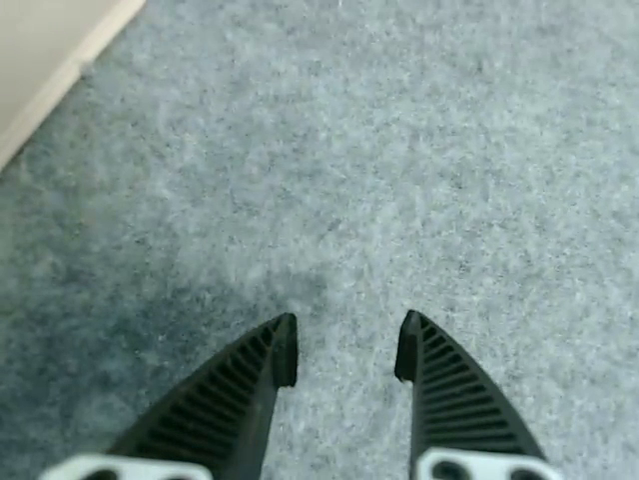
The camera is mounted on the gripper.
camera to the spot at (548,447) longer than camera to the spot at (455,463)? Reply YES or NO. YES.
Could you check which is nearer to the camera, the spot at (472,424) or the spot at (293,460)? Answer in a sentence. That's the spot at (472,424).
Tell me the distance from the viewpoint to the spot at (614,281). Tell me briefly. Looks like 0.189 m.
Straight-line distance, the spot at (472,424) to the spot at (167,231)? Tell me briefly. ~0.118 m
